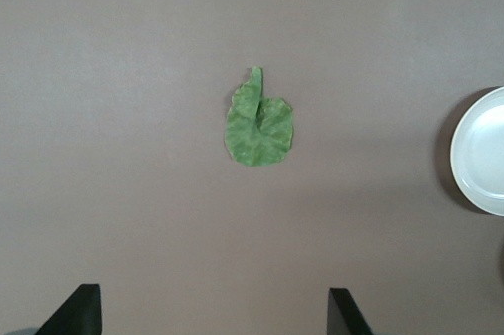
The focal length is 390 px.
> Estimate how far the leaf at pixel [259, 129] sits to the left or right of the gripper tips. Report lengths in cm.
It's 4.0 cm to the right.
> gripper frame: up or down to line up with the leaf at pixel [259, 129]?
Shift up.
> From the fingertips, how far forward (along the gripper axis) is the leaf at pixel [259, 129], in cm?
42.7 cm from the fingertips.
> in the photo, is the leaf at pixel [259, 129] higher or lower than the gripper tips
In the photo, the leaf at pixel [259, 129] appears higher than the gripper tips.
